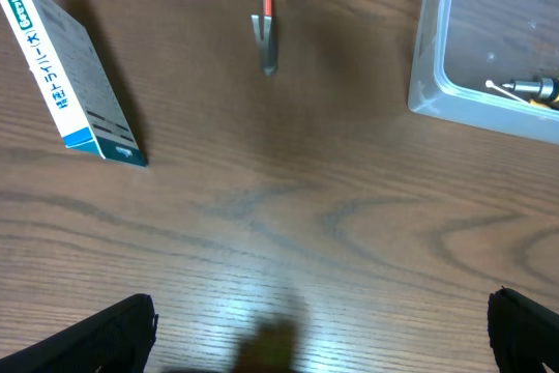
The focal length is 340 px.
Operator: Poking the box at (53, 36) so it moves toward the image's vertical centre line: right or left side?
Robot: Left.
Operator: Which way should the camera turn, right or left, for the box at (53, 36) to leave the frame before whatever is at the centre of the current view does?
Robot: Right.
